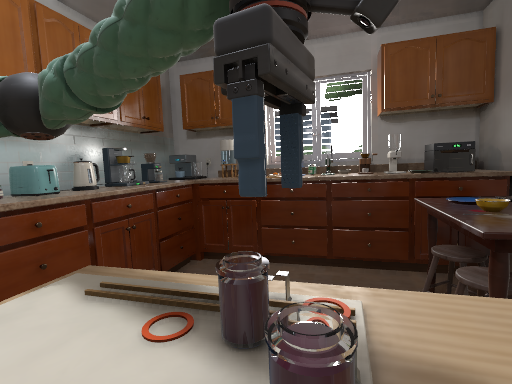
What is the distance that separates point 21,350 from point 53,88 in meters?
0.347

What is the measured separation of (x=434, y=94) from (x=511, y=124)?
2.096 feet

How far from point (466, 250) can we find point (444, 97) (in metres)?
1.524

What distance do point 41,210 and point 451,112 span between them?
3.548m

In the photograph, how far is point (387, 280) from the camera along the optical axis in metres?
2.450

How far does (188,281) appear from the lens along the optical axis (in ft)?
1.592

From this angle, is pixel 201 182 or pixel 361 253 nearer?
pixel 361 253

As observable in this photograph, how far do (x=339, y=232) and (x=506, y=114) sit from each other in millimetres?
1690

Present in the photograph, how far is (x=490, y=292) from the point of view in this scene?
1.188m

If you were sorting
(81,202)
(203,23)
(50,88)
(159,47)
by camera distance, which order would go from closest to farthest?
1. (203,23)
2. (159,47)
3. (50,88)
4. (81,202)

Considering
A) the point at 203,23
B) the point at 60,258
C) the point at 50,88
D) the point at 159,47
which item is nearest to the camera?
the point at 203,23

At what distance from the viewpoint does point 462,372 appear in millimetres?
254

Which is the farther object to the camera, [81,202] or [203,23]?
[81,202]

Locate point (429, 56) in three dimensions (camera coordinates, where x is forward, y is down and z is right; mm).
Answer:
(2588, -1249, 1599)

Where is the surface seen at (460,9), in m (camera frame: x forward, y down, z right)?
(2.668, -1.734, 1.943)

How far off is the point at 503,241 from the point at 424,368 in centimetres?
121.6

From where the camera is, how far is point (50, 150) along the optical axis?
2.195 meters

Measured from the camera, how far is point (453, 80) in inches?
100.78

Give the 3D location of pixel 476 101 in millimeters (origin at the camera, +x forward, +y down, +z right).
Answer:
(2534, -817, 1991)

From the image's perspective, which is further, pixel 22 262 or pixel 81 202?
pixel 81 202

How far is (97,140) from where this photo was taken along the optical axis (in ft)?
8.595

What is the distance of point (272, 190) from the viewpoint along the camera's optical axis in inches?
111.65

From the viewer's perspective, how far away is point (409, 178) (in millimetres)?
2485
